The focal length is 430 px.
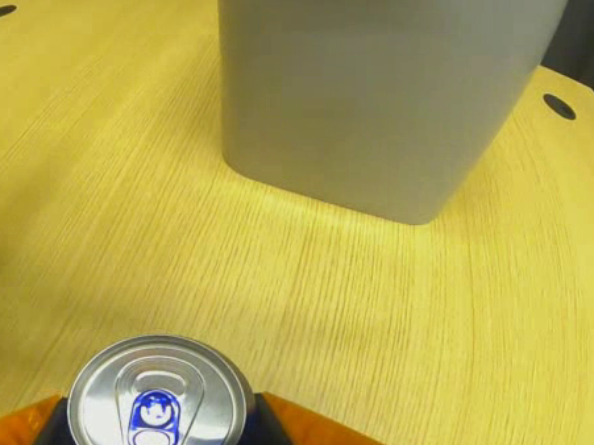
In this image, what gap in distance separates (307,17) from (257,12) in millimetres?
26

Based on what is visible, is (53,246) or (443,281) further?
(443,281)

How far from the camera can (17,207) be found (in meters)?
0.243

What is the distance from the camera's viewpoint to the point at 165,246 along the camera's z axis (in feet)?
0.823

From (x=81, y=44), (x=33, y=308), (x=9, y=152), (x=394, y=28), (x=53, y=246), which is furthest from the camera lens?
(x=81, y=44)

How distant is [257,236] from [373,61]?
0.141 metres

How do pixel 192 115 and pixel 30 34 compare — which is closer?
pixel 192 115

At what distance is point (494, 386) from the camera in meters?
0.241

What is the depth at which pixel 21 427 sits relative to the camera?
99 mm

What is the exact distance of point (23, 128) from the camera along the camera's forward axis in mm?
286

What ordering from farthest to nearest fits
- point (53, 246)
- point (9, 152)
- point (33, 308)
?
point (9, 152)
point (53, 246)
point (33, 308)

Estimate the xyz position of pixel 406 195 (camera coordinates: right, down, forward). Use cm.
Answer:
(7.5, -2.0, 27.8)

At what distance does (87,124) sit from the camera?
0.299 meters

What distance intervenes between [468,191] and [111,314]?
0.965ft

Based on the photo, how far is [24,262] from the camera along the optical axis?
0.221 metres

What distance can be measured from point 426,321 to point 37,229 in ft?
0.866

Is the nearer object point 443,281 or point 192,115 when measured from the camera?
point 443,281

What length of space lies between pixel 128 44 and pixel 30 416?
1.339 feet

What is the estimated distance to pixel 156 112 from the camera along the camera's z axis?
32.0cm

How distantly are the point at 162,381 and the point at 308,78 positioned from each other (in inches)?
7.18

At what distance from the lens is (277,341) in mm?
231

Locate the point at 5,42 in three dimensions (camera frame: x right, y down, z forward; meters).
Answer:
(-0.320, -0.249, 0.361)

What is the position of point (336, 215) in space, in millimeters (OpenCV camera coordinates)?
(28, -6, 293)
